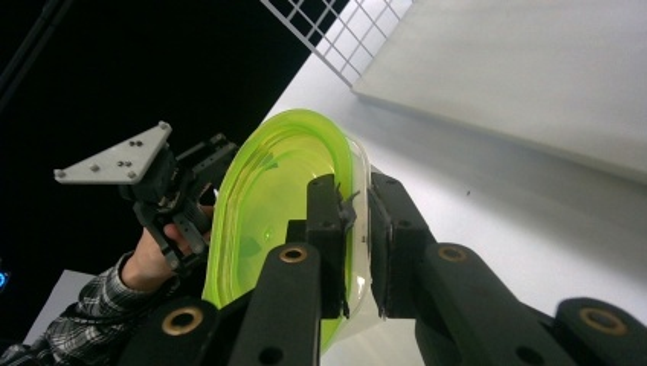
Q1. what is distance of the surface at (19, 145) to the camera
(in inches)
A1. 37.4 in

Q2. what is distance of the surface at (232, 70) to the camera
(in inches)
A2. 42.6 in

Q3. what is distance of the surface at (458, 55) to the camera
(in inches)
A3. 10.7 in

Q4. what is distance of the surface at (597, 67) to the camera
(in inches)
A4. 7.4 in

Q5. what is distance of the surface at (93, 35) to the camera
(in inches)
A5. 35.8 in

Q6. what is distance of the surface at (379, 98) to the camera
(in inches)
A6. 12.7 in

